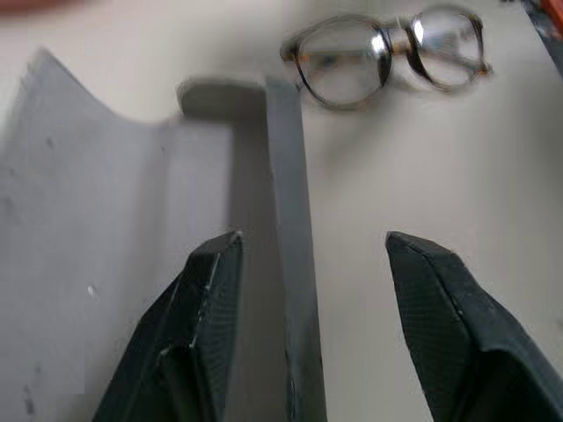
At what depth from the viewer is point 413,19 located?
0.235 metres

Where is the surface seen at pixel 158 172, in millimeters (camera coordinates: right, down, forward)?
(-59, -19, 166)

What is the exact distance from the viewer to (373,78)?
0.206 metres

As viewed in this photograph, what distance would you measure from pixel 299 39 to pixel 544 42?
165mm

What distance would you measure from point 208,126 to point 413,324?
13.4 centimetres

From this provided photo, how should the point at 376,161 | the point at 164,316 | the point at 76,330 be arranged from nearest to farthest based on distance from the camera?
the point at 164,316, the point at 76,330, the point at 376,161

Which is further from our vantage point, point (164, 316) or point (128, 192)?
point (128, 192)

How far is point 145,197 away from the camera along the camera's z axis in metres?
0.160

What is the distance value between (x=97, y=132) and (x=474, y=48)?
23.2 cm

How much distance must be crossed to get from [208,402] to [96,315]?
0.086m

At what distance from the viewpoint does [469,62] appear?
0.216 meters

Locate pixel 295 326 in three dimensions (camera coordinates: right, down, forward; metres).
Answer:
(0.004, 0.032, 0.096)

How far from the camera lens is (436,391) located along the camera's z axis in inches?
2.74

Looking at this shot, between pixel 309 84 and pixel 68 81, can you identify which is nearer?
pixel 68 81

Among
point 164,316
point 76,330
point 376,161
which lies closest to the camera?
point 164,316

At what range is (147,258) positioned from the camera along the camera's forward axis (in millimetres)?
145

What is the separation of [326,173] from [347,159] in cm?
1.5

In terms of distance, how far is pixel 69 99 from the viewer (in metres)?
0.148

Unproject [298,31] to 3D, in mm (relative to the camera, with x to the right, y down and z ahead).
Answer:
(11, -119, 224)

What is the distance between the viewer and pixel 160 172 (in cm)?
16.6

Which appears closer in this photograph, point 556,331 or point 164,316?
point 164,316

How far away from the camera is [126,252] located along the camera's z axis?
146 millimetres

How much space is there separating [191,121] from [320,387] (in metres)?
0.136
